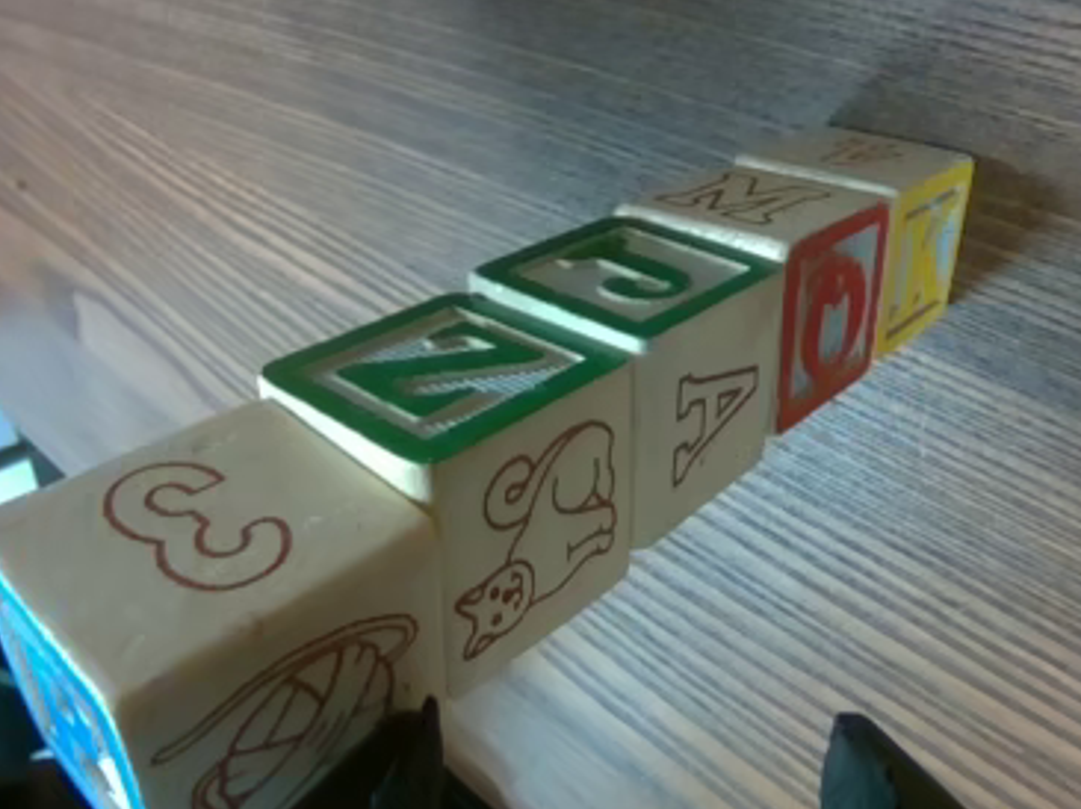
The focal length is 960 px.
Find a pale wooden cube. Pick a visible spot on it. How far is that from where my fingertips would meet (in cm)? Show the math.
Where the fingertips would meet: at (629, 760), depth ~ 9.5 cm
Pale wooden cube: at (459, 394), depth ~ 9.8 cm
Forward = object depth - fingertip depth = 9.8 - 9.5 = 0.3 cm
Right of the fingertips ~ -1.7 cm
Down from the fingertips ~ -3.6 cm
Distance = sqrt(forward**2 + right**2 + down**2) = sqrt(0.3**2 + (-1.7)**2 + (-3.6)**2) = 4.0 cm
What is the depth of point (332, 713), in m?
0.084
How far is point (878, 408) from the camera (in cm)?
19.5
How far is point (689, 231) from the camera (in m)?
0.133
